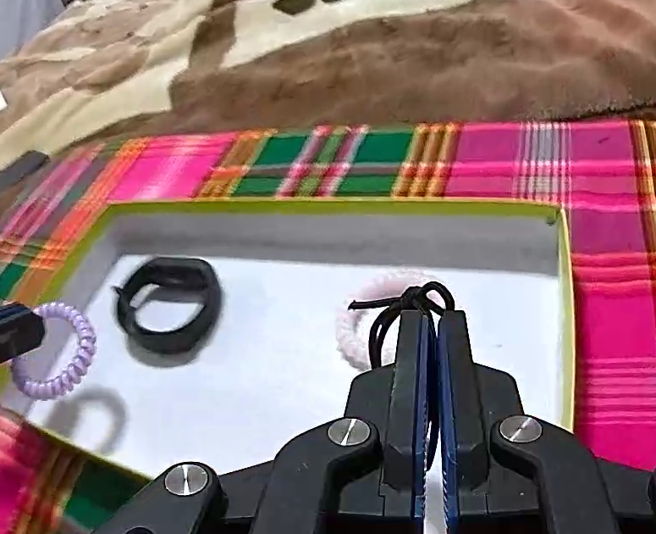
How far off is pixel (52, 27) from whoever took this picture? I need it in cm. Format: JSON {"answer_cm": 109.3}
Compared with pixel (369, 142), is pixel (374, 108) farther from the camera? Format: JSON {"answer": true}
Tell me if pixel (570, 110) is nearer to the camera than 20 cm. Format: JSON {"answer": false}
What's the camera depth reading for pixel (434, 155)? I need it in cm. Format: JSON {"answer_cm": 31.9}
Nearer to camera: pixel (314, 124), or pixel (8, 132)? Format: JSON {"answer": "pixel (314, 124)"}
